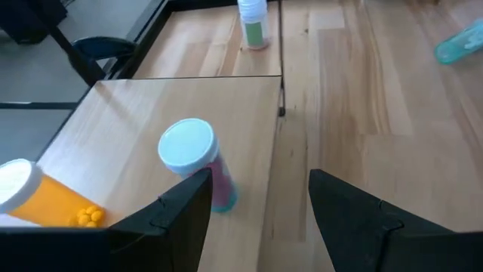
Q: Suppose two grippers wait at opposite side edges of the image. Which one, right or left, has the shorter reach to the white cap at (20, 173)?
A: left
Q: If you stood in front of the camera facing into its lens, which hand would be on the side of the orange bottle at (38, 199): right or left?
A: right
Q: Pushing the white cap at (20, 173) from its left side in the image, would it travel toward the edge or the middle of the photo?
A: the middle
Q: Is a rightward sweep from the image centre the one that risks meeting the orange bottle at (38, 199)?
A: no
